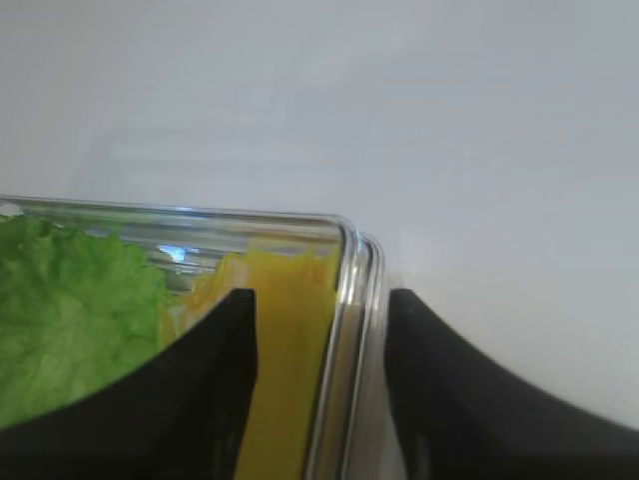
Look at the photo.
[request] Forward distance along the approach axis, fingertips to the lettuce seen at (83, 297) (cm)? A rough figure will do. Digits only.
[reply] 10
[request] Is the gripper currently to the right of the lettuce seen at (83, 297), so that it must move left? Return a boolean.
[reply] true
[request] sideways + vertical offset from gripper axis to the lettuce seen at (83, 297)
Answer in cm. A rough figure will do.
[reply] left by 11, then down by 5
